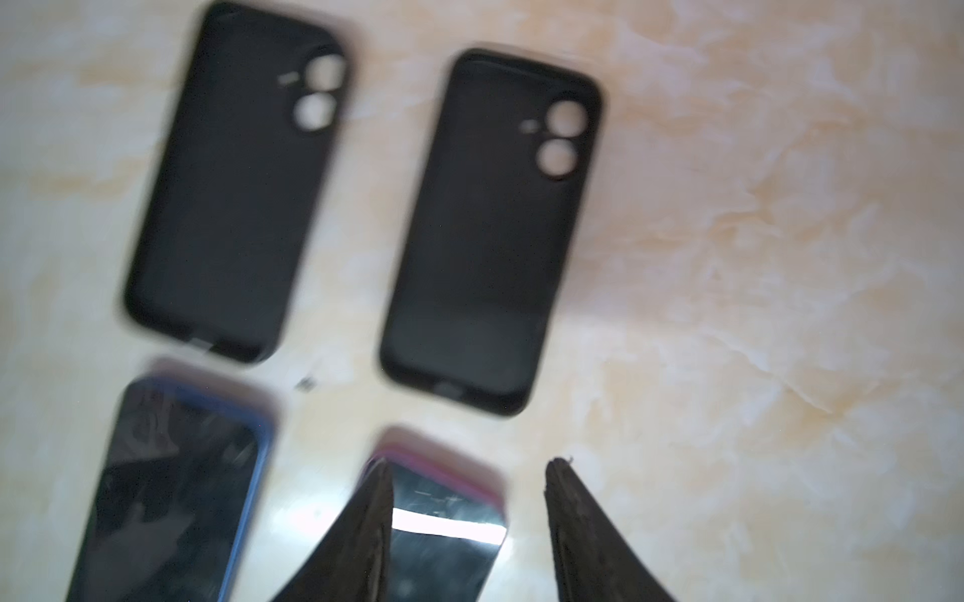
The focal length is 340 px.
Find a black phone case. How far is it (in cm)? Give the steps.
Pixel: (493, 216)
Edge pixels: (413, 210), (566, 250)
Size in pixels = sqrt((566 - 413)^2 + (250 - 210)^2) = 158 px
Physical size ≈ 7.3 cm
Depth = focal length * physical size / size in pixels = 340 * 7.3 / 158 = 15.7 cm
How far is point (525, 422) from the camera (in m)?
0.161
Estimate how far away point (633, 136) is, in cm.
15.9
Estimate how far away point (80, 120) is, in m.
0.161
